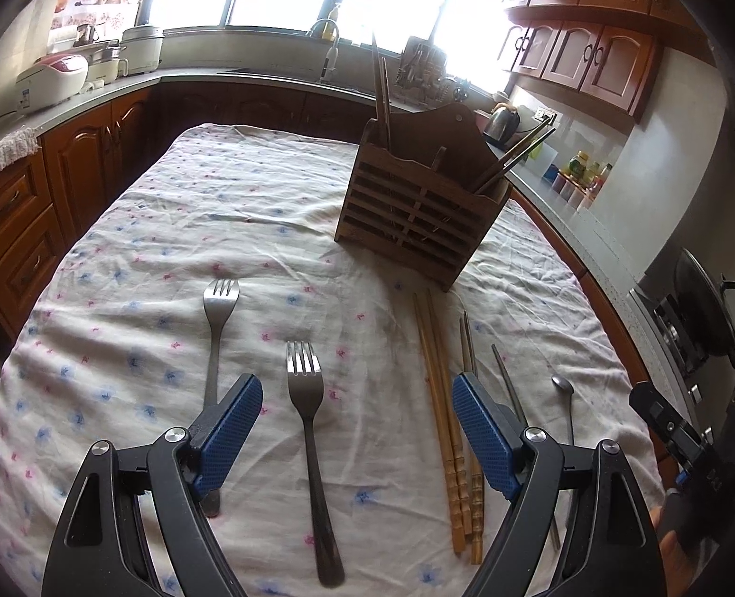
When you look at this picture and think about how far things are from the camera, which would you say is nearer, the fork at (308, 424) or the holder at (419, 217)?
The fork is closer to the camera.

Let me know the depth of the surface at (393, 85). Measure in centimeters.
I'd say 132.7 centimeters.

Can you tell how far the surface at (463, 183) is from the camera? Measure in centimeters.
The camera is 29.3 centimeters from the surface at (463, 183).

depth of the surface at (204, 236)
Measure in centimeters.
The camera is 25.9 centimeters from the surface at (204, 236).

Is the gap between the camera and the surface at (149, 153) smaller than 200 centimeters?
yes

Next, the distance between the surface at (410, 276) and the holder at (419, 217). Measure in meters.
My estimate is 0.067 meters.

